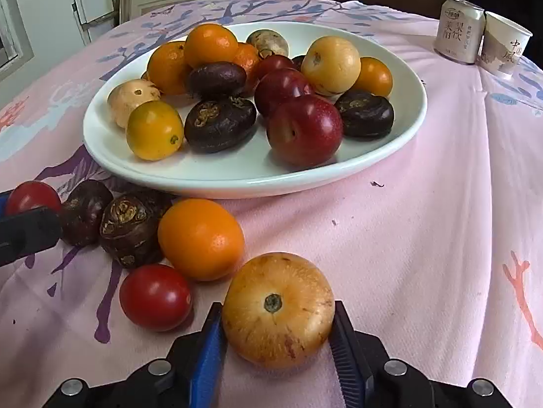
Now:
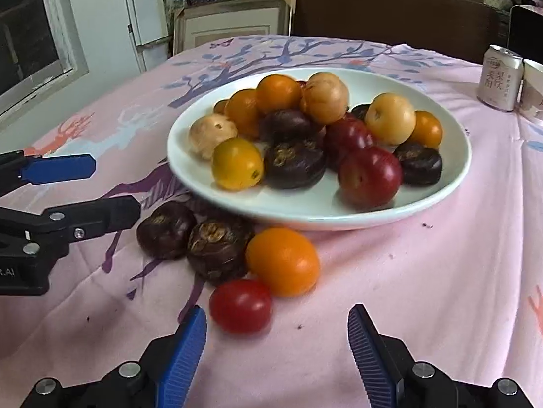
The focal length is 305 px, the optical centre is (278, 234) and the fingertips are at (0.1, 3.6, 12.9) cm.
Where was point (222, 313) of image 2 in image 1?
[133, 306]
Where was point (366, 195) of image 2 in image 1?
[300, 151]
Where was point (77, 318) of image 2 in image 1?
[5, 322]
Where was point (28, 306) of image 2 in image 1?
out of view
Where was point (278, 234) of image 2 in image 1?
[191, 206]
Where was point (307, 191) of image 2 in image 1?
[235, 154]
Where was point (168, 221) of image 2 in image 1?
[82, 203]
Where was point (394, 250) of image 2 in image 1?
[338, 215]
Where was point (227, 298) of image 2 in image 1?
[137, 289]
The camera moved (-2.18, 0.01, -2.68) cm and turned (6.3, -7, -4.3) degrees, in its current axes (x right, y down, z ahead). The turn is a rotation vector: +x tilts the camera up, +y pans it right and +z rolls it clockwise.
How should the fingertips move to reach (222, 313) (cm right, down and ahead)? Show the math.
In image 1: (133, 306)
Lens distortion: too large to triangulate
Depth by eye ≈ 14.1 cm
Right of the camera ≈ -2.7 cm
Down from the camera ≈ 3.8 cm
From the fingertips = (right, down, depth) - fingertips = (-2.7, 3.8, 14.1) - (0.1, 3.6, 12.9) = (-2.8, 0.2, 1.2) cm
Between the fingers? maybe
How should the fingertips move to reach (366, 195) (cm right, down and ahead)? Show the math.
In image 1: (300, 151)
Lens distortion: too large to triangulate
Depth by eye ≈ 18.1 cm
Right of the camera ≈ 5.4 cm
Down from the camera ≈ -2.4 cm
From the fingertips = (right, down, depth) - fingertips = (5.4, -2.4, 18.1) - (0.1, 3.6, 12.9) = (5.3, -6.0, 5.2) cm
Between the fingers? no
